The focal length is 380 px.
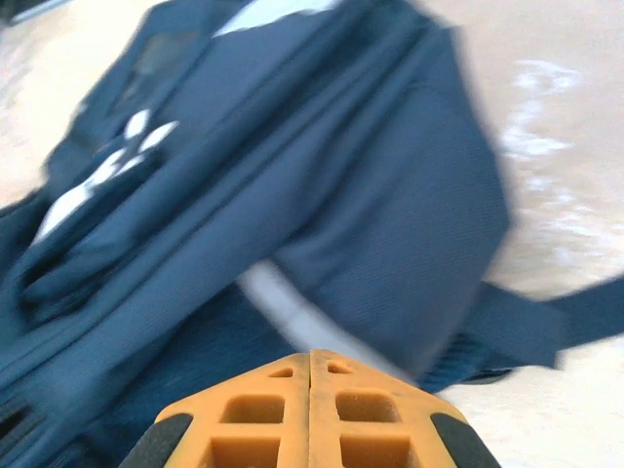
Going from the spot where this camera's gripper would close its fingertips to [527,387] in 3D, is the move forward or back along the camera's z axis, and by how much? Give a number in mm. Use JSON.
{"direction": "forward", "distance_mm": 91}

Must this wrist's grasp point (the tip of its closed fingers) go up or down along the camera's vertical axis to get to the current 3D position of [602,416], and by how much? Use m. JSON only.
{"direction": "down", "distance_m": 0.046}

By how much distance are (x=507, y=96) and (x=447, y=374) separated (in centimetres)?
15.8

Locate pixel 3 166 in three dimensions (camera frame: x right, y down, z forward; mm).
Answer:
(-412, -89, 500)

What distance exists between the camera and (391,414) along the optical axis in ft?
0.23

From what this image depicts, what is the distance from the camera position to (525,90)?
213mm

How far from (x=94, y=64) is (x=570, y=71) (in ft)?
1.53

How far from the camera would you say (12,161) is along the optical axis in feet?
1.61

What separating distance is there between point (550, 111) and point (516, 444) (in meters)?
0.17

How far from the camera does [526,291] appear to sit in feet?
0.64

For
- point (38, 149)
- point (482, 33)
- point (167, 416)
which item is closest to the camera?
point (167, 416)

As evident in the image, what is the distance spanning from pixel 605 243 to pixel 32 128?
597 millimetres

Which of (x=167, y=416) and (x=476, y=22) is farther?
(x=476, y=22)

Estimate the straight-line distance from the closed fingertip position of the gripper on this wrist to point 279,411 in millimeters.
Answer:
23

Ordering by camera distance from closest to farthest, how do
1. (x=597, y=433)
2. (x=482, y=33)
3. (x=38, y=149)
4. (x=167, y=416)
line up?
(x=167, y=416), (x=597, y=433), (x=482, y=33), (x=38, y=149)

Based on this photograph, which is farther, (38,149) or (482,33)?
(38,149)

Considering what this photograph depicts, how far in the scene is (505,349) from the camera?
0.18 meters

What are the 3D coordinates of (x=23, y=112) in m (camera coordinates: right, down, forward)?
(-0.384, -0.159, 0.499)

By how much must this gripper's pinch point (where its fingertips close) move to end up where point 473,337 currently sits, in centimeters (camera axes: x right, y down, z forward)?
(7.8, 1.6, 9.3)

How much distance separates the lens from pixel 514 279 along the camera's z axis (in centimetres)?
19.8

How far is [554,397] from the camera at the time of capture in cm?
17.8

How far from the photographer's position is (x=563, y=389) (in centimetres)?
17.7

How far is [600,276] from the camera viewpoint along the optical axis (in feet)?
0.59

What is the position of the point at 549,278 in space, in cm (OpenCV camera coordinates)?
(11.9, 2.3, 19.1)

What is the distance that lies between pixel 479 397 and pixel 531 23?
210 millimetres

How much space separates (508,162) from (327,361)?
0.18 m

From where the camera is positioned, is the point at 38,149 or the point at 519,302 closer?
the point at 519,302
